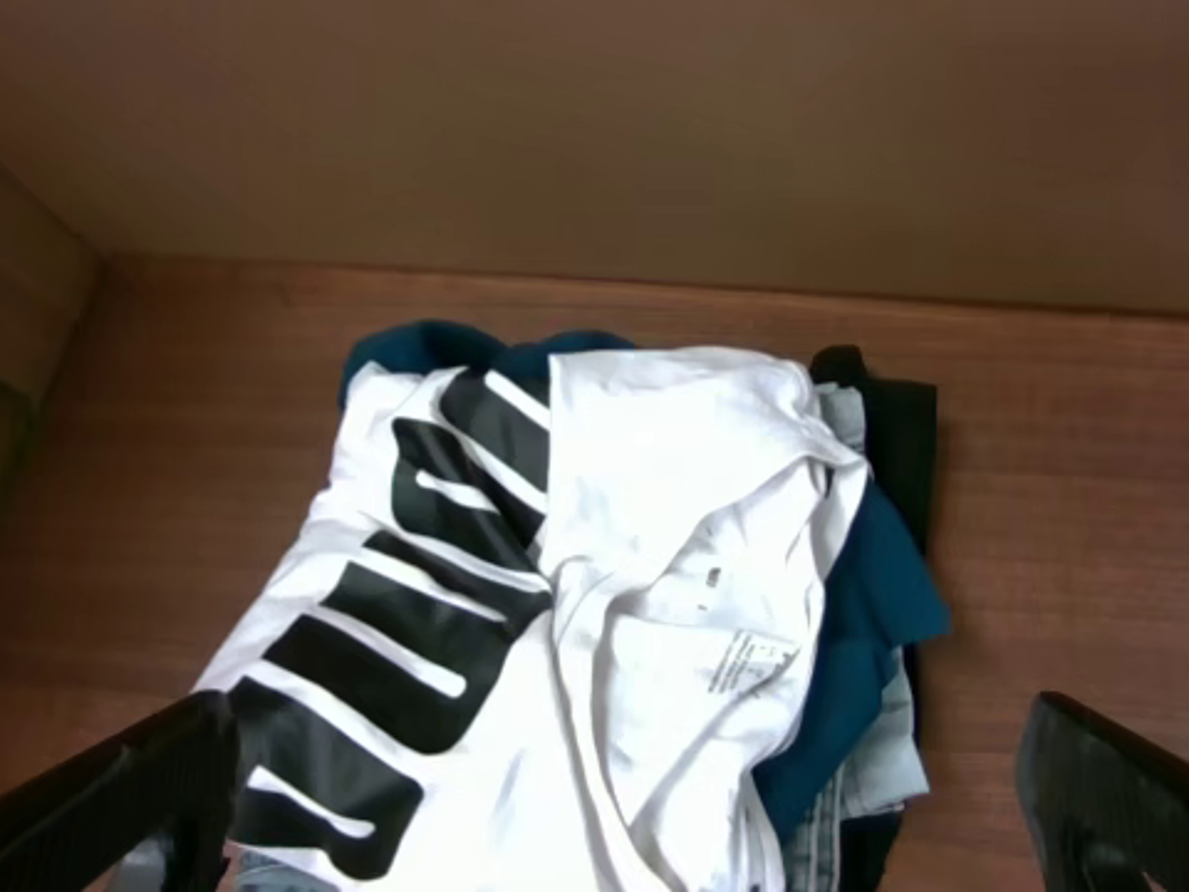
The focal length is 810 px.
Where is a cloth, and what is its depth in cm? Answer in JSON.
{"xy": [511, 667], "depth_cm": 26.8}
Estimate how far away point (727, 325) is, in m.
0.47
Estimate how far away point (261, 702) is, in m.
0.27
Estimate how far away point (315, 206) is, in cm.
45.5
